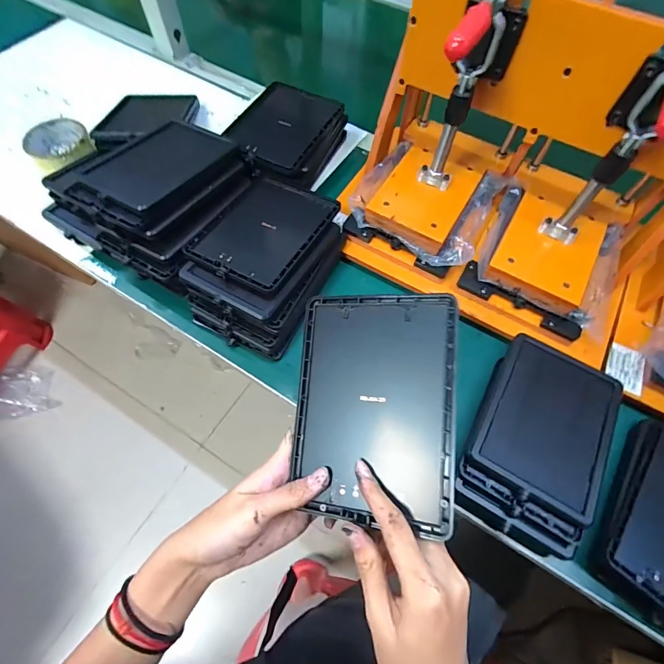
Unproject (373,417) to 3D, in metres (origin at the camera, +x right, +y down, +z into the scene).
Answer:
(0.030, 0.063, 0.274)

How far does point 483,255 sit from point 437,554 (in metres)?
0.335

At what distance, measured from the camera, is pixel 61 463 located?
1.169 m

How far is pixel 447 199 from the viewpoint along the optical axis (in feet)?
1.519

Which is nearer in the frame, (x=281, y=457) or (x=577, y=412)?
(x=281, y=457)

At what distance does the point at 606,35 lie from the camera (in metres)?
0.315

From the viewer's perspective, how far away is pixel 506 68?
0.367 meters

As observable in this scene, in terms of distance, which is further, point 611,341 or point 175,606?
point 611,341

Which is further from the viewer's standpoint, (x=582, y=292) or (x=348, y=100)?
(x=348, y=100)

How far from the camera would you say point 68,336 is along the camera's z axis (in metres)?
1.232

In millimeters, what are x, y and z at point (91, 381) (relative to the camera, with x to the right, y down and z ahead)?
(-769, 157, 1195)

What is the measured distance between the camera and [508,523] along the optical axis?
345mm

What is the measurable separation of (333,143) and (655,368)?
49.5cm

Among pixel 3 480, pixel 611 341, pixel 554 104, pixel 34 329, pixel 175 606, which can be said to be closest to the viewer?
pixel 175 606

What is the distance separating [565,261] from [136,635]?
1.730ft

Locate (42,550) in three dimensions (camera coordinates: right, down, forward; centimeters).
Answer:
(-86.8, 65.6, 112.1)

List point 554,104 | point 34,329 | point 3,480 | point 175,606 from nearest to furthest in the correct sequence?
point 175,606
point 554,104
point 3,480
point 34,329

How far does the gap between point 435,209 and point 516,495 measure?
0.323m

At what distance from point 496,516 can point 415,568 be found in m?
0.165

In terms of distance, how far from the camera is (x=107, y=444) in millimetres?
1233

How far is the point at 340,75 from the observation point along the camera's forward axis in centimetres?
104.5

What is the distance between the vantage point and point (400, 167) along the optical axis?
0.485m

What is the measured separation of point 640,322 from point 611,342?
0.055 metres
